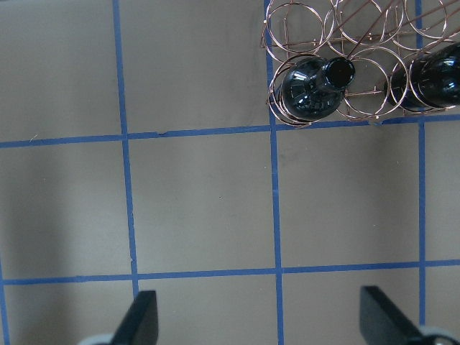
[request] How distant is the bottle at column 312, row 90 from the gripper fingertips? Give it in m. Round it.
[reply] 0.25 metres
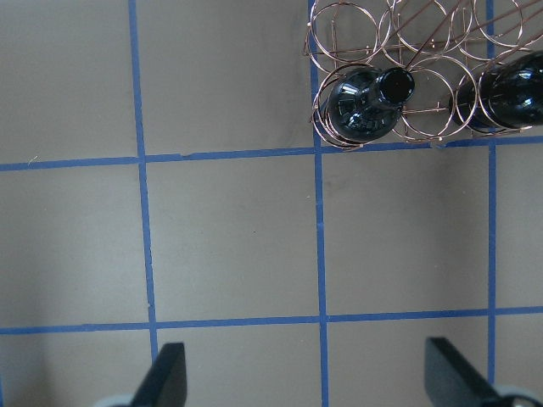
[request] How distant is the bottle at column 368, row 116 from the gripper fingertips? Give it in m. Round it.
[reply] 0.25 metres
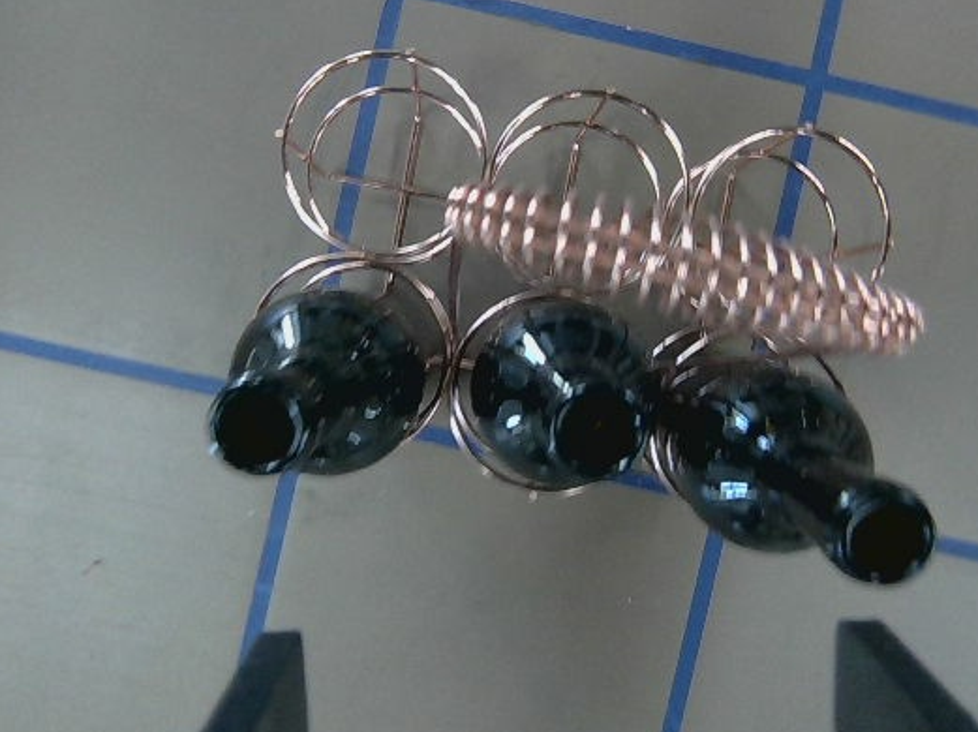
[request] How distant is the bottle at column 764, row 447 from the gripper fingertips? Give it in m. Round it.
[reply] 0.17 metres
